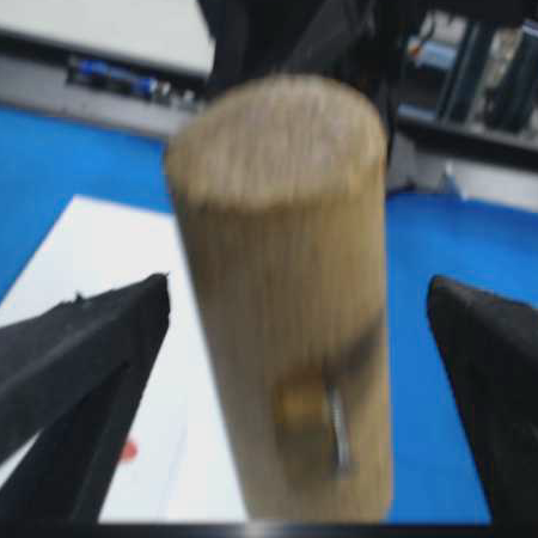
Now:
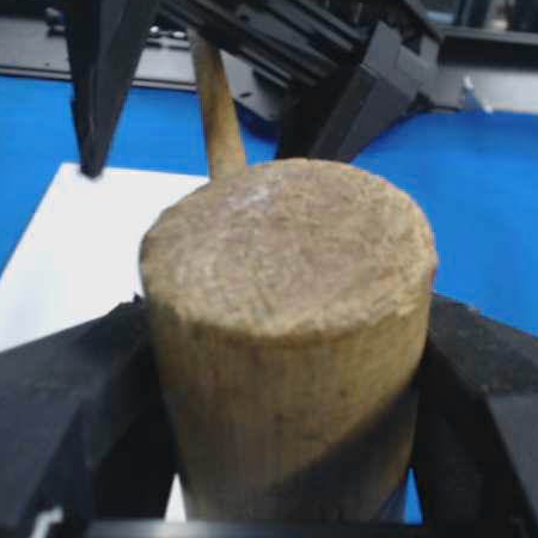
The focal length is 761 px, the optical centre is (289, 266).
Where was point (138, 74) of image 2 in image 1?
[148, 127]
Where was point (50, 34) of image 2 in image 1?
[69, 81]
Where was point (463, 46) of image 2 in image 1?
[443, 140]
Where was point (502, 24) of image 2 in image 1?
[480, 128]
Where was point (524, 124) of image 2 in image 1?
[496, 214]
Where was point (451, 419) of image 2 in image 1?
on the gripper
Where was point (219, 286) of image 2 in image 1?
moved
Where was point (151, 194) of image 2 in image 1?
[153, 234]
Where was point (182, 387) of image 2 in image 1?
on the gripper
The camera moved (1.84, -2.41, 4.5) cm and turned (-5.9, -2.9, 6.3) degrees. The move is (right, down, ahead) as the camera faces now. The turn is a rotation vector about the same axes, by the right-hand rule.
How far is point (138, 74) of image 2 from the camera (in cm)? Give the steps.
In image 1: (148, 127)
Lens distortion: small
With the camera's turn undone = (148, 127) rotated by (5.9, 2.9, -6.3) degrees = (166, 61)
Shift in x = 166 - 138 = 28 px
Pixels from centre = 166 - 289 = -123 px
Depth = (focal length * move right - pixels from centre * move ahead) / shift = (761 * 1.84 - (-123) * 4.5) / 28 = (1400.24 - (-553.5)) / 28 = 1953.74 / 28 = 69.8 cm
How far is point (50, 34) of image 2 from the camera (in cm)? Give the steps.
In image 1: (69, 81)
Lens distortion: small
With the camera's turn undone = (69, 81) rotated by (5.9, 2.9, -6.3) degrees = (81, 23)
Shift in x = 81 - 50 = 31 px
Pixels from centre = 81 - 289 = -208 px
Depth = (focal length * move right - pixels from centre * move ahead) / shift = (761 * 1.84 - (-208) * 4.5) / 31 = (1400.24 - (-936)) / 31 = 2336.24 / 31 = 75.4 cm
